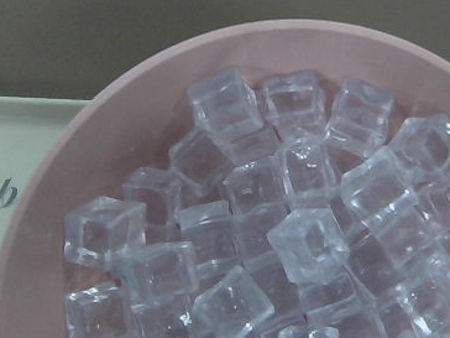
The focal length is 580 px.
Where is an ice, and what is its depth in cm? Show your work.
Pixel: (310, 247)
Opposite edges: (292, 210), (328, 282)
Size in the image = sqrt((328 - 292)^2 + (282 - 210)^2) = 80 px
Real size ≈ 3.2 cm
Depth = focal length * real size / size in the image = 580 * 3.2 / 80 = 23.2 cm
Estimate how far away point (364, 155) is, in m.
0.24
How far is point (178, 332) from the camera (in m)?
0.22
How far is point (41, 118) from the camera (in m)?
0.29
